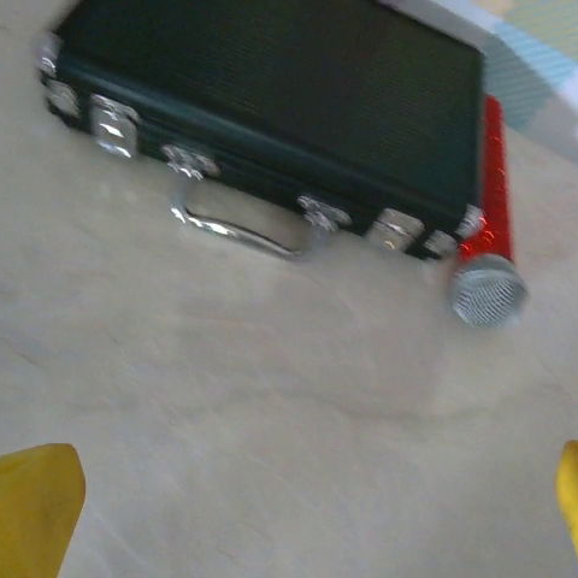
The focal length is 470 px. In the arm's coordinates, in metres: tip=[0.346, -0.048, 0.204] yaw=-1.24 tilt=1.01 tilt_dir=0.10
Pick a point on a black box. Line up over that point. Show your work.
Black box: pixel (285, 96)
Where the gripper would land: (195, 524)
Offset right in the picture ≈ 0.020 m
Offset up in the picture ≈ 0.249 m
Picture right, in the arm's axes = (cos(yaw), sin(yaw)) = (cos(-1.24), sin(-1.24)) = (0.325, -0.946)
Picture up, in the arm's axes = (-sin(yaw), cos(yaw)) = (0.946, 0.325)
Move = offset right × picture right + offset up × picture up = 0.020 × (0.325, -0.946) + 0.249 × (0.946, 0.325) = (0.242, 0.062) m
Target = tip + move = (0.346, -0.048) + (0.242, 0.062) = (0.588, 0.014) m
Length of the move = √(0.242² + 0.062²) = 0.250 m
Lined up to begin with (within 0.02 m)? 0.250 ≥ 0.02, so no
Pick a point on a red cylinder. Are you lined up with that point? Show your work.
Red cylinder: pixel (493, 181)
Where the gripper would land: (195, 524)
Offset right in the picture ≈ 0.202 m
Offset up in the picture ≈ 0.249 m
Picture right, in the arm's axes = (cos(yaw), sin(yaw)) = (cos(-1.24), sin(-1.24)) = (0.325, -0.946)
Picture up, in the arm's axes = (-sin(yaw), cos(yaw)) = (0.946, 0.325)
Move = offset right × picture right + offset up × picture up = 0.202 × (0.325, -0.946) + 0.249 × (0.946, 0.325) = (0.301, -0.110) m
Target = tip + move = (0.346, -0.048) + (0.301, -0.110) = (0.647, -0.158) m
Length of the move = √(0.301² + (-0.110)²) = 0.320 m
Lined up (within 0.02 m)? 0.320 ≥ 0.02, so no
